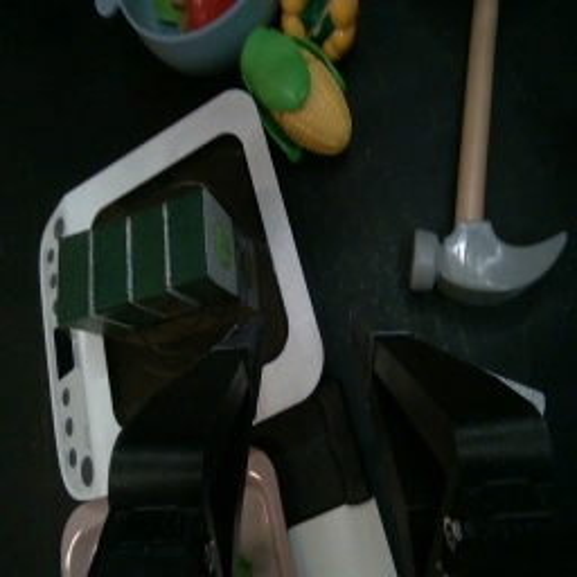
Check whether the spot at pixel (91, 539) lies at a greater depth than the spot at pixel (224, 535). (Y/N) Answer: Y.
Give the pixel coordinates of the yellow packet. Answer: Not in this picture.
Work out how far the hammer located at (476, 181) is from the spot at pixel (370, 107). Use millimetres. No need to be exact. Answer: 81
